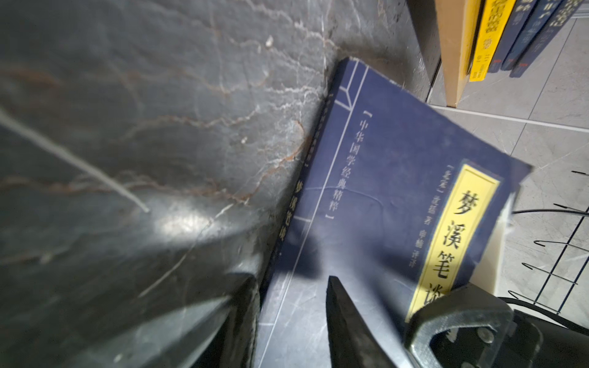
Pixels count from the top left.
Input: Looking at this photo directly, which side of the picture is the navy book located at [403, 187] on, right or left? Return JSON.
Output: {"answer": "right"}
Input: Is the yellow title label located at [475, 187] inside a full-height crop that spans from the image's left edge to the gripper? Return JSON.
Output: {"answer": "no"}
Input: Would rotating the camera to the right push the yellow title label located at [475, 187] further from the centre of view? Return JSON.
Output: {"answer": "no"}
